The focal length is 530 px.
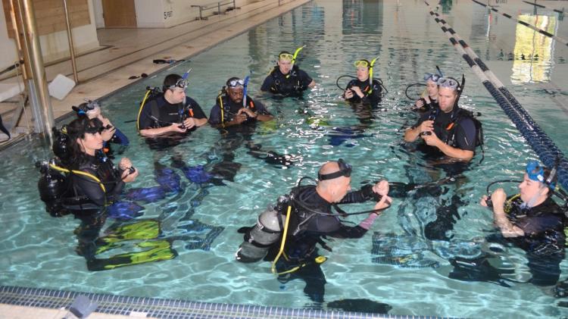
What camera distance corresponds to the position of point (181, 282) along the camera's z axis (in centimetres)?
330

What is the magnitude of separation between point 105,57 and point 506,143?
8.64 m

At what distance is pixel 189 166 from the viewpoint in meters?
5.12

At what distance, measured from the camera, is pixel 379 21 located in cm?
1786

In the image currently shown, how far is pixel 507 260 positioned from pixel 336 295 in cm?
119

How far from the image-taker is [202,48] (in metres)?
12.1

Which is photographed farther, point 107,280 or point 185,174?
point 185,174

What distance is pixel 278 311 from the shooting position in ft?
8.88

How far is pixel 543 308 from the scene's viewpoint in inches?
117

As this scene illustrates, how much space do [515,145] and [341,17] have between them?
1464 centimetres

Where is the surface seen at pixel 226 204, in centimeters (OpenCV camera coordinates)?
(-47, 37, 436)

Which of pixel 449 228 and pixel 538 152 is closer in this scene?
pixel 449 228

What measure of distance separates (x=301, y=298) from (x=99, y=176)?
1.75m

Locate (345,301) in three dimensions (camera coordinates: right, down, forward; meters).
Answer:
(0.37, 0.84, 3.12)

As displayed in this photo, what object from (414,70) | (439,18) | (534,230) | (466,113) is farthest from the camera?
(439,18)

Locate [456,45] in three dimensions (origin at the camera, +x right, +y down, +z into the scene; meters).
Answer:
(3.96, -2.61, 12.06)

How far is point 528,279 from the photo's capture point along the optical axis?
10.7 ft

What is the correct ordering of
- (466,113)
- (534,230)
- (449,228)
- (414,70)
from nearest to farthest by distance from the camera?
1. (534,230)
2. (449,228)
3. (466,113)
4. (414,70)

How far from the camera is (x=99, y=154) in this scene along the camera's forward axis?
13.0 feet

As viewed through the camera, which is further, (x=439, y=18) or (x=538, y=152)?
(x=439, y=18)

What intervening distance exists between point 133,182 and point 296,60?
708 cm

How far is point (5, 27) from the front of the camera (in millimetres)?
9375

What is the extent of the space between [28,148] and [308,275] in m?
3.89
